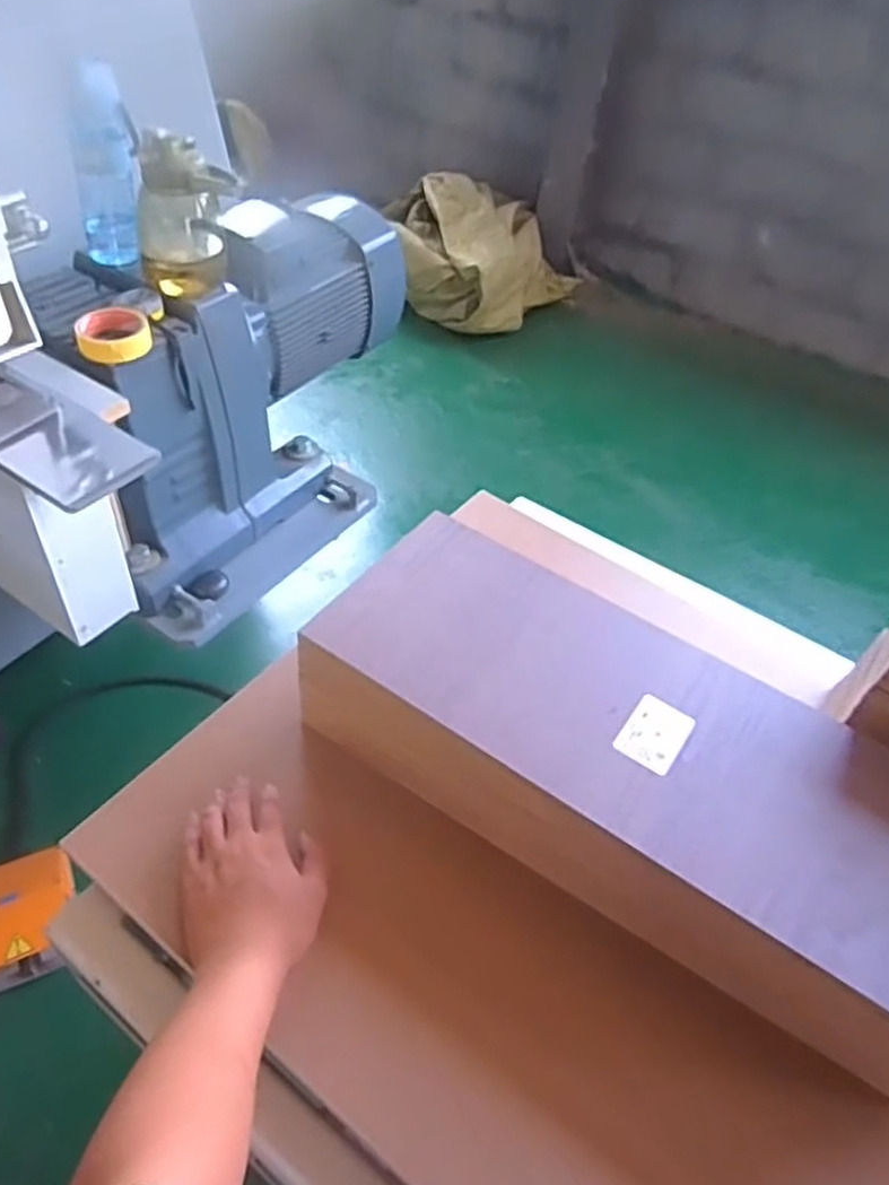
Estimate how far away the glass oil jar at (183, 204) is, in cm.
104.4
